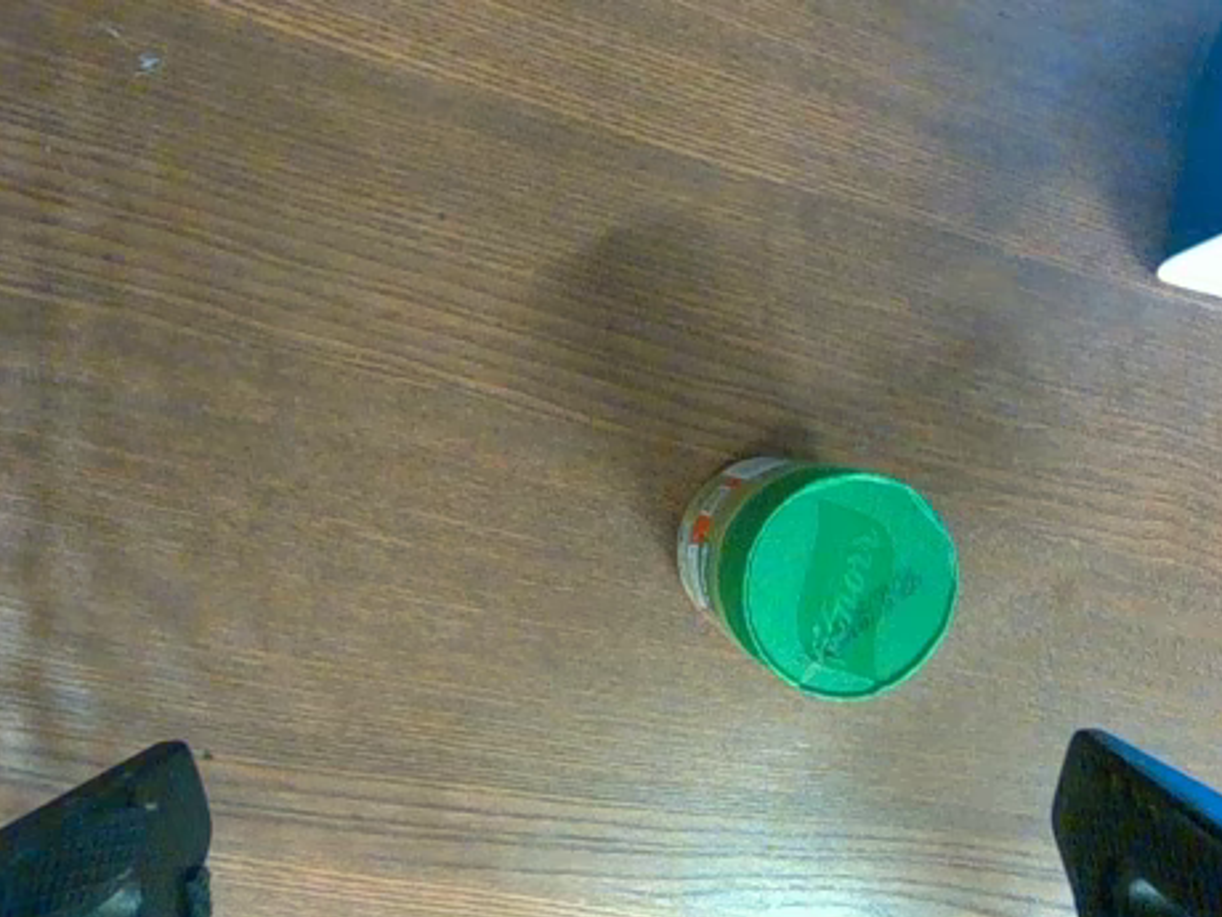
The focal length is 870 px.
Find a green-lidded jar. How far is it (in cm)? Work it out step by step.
Position in the image: (840, 578)
Endpoints: (740, 647), (905, 482)
Apparent span = √((905 - 740)² + (647 - 482)²) = 233 px
Real span ≈ 6.6 cm
Distance = focal length · real span / apparent span = 870 · 6.6 / 233 = 24.6 cm
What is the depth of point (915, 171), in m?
0.328
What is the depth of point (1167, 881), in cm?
7.6
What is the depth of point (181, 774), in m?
0.091
